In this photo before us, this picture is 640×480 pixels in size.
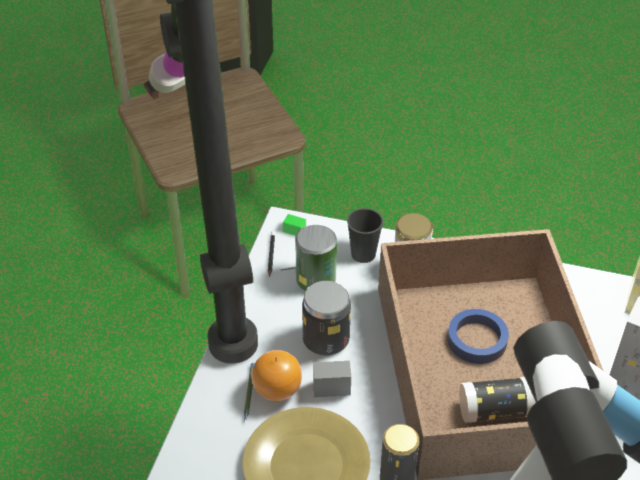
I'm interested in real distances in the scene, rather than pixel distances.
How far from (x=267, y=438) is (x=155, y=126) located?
1.493 meters

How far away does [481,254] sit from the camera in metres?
1.820

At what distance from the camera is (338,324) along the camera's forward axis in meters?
1.701

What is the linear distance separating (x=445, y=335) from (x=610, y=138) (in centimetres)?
205.5

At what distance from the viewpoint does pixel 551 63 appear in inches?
154.23

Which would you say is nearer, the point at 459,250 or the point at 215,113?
the point at 215,113

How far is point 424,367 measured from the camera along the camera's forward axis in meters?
1.737

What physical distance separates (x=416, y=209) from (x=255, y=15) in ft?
3.076

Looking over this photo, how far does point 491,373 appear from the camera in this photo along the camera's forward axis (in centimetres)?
172.8

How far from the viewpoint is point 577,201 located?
337.6 centimetres

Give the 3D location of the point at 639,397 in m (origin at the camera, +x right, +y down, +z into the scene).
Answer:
(0.515, 0.254, 1.652)

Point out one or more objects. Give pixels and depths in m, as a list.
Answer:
- jar (326, 318): 1.687 m

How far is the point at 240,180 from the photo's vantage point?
344.6 cm

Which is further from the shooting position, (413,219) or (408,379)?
(413,219)

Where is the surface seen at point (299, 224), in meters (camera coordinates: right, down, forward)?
(-0.039, -0.029, 1.944)

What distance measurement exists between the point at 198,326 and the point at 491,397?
151.3 centimetres

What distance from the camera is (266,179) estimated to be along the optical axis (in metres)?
3.450

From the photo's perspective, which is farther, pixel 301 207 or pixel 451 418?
pixel 301 207
